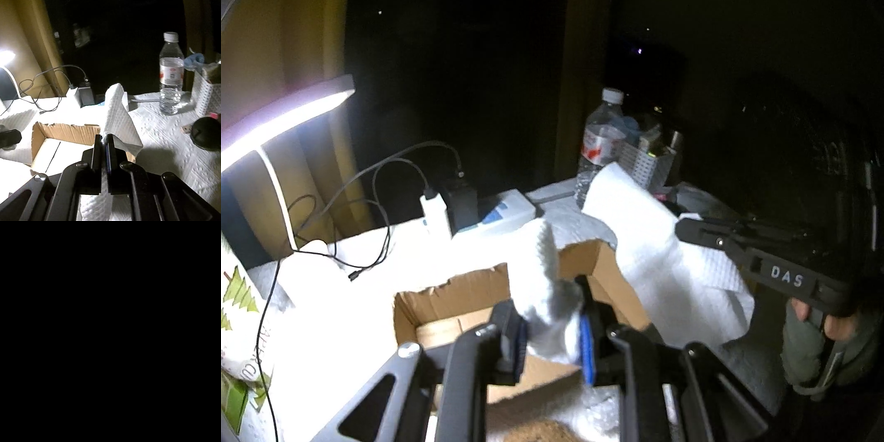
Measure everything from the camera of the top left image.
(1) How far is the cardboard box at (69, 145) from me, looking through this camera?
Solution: Roughly 33.8 cm.
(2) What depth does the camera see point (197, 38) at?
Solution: Point (197, 38) sits about 62.5 cm away.
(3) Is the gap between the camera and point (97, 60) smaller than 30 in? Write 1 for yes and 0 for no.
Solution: 1
